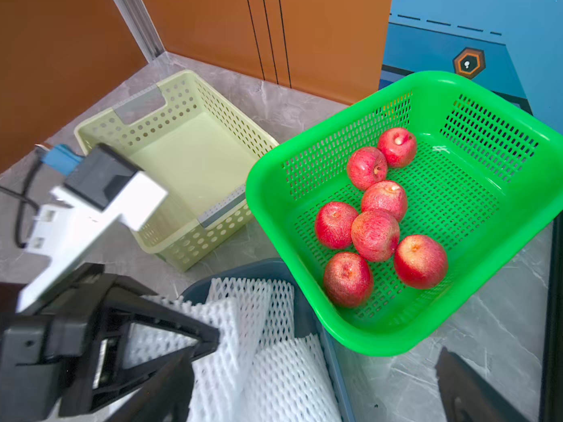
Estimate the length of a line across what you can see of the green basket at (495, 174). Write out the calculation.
Actual size ≈ 26.7 cm
Edge pixels: (337, 114), (488, 279)
Size in the image = √((488 - 337)² + (279 - 114)²) = 224 px
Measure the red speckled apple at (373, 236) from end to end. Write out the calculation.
Actual size ≈ 5.6 cm
Edge pixels: (351, 236), (399, 236)
Size in the image = 399 - 351 = 48 px
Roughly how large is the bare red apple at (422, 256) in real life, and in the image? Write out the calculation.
Actual size ≈ 5.8 cm
Edge pixels: (412, 287), (429, 237)
Size in the image = √((429 - 412)² + (287 - 237)²) = 53 px
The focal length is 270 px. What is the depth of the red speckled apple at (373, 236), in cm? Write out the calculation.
Distance from the camera = focal length × actual size / size in the image = 270 × 5.6 / 48 = 31.5 cm
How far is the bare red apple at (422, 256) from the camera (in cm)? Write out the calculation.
Distance from the camera = focal length × actual size / size in the image = 270 × 5.8 / 53 = 29.5 cm
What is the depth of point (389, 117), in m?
0.440
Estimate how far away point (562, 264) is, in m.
0.346
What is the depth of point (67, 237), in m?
0.160
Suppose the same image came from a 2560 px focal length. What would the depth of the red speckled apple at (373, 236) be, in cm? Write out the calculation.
Distance from the camera = focal length × actual size / size in the image = 2560 × 5.6 / 48 = 298.7 cm
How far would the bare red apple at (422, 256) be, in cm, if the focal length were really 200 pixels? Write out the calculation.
Distance from the camera = focal length × actual size / size in the image = 200 × 5.8 / 53 = 21.9 cm
